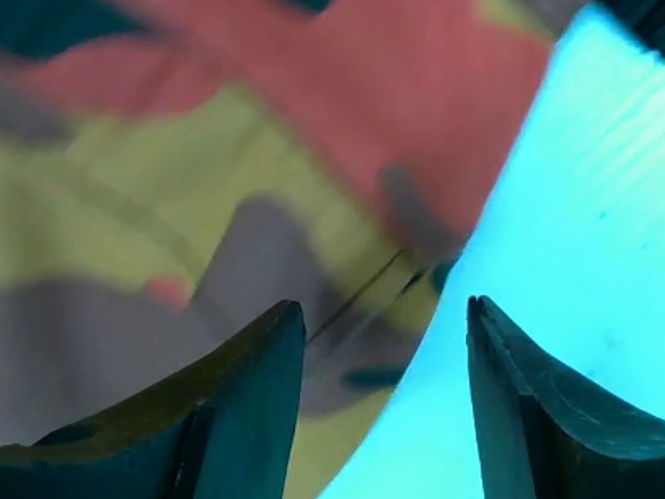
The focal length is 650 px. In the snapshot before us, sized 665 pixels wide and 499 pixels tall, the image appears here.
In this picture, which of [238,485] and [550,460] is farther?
[238,485]

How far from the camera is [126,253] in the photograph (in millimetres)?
183

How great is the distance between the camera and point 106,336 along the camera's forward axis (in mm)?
192

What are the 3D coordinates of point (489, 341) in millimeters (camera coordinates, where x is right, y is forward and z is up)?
(28, 113, -16)

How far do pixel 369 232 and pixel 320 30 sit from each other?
53 mm

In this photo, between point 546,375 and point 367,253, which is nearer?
point 546,375

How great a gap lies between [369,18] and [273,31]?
23 millimetres

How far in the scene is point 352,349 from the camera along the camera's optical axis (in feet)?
0.605

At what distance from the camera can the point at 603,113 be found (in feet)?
0.522

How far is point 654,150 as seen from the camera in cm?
16.1

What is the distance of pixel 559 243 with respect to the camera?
7.01 inches

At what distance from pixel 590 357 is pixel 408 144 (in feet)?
0.301

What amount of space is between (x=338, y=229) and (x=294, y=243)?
0.042 ft

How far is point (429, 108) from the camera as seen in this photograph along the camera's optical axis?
0.155 m

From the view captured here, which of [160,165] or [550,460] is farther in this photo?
[160,165]

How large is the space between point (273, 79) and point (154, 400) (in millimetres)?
90

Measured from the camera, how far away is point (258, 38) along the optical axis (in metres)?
0.154

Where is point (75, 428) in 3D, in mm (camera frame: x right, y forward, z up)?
(-31, 83, -22)

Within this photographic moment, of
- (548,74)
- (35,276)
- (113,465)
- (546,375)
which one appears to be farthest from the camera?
(35,276)

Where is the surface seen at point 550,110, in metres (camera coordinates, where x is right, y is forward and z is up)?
(0.057, 0.161, 0.036)

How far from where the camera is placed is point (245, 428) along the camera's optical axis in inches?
4.00

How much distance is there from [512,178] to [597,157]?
0.91 inches

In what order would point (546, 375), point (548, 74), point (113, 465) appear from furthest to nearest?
point (548, 74) → point (546, 375) → point (113, 465)
